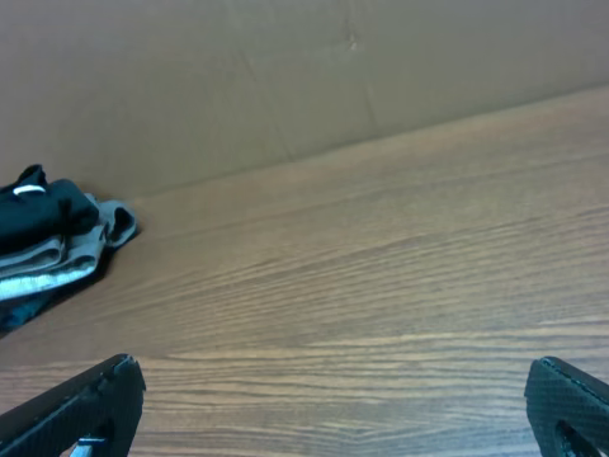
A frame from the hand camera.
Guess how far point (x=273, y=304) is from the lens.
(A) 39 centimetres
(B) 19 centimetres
A
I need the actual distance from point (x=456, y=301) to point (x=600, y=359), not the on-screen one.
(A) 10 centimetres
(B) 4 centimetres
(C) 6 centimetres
A
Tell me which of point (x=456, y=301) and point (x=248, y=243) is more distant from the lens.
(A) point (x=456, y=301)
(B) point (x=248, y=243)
B
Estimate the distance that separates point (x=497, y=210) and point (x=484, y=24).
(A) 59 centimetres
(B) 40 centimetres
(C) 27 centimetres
C
